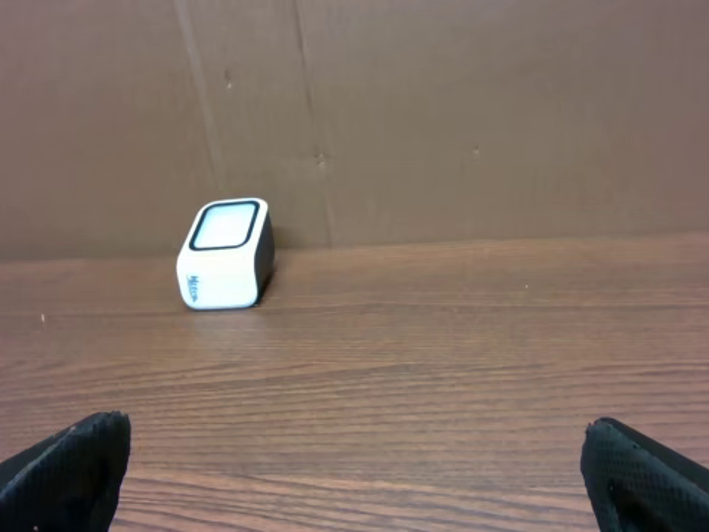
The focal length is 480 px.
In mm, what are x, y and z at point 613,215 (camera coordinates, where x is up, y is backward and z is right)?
(62, -583, 318)

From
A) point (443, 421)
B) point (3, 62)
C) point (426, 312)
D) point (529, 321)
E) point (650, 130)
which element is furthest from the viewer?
point (3, 62)

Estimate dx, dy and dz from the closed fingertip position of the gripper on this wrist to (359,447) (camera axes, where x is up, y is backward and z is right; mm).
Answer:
(-92, -241, 4)

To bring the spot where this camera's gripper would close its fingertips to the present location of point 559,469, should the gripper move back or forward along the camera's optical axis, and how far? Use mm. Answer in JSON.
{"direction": "forward", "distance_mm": 205}

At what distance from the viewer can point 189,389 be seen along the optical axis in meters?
0.415

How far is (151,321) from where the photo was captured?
20.98 inches

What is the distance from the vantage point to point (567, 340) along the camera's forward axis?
1.364 feet

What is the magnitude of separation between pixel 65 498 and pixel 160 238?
0.684m

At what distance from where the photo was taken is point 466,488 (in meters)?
0.295

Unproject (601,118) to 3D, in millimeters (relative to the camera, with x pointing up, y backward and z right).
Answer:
(167, -539, 281)

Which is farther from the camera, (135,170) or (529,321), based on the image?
(135,170)

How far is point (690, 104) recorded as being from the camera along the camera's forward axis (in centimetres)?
51.7

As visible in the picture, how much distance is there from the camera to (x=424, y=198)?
0.616m

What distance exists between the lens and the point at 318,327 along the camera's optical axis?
483 millimetres

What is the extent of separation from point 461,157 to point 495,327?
0.234 m

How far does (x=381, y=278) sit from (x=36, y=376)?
367 mm

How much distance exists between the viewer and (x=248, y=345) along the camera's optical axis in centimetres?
46.7

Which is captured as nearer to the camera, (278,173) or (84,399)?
(84,399)

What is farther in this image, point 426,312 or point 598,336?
point 426,312

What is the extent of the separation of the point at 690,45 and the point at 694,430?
405 millimetres

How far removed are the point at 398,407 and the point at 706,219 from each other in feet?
1.526

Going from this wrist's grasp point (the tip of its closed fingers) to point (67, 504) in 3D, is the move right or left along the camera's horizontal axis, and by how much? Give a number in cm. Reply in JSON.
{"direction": "left", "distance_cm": 4.7}

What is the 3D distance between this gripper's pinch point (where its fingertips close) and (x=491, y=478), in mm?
243

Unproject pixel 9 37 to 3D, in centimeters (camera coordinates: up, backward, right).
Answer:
(29.7, -61.8, -44.9)

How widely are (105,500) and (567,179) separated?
1.941ft

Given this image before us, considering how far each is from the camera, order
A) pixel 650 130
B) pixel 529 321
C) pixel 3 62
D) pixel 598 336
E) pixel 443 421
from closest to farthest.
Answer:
1. pixel 443 421
2. pixel 598 336
3. pixel 529 321
4. pixel 650 130
5. pixel 3 62

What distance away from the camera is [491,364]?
399mm
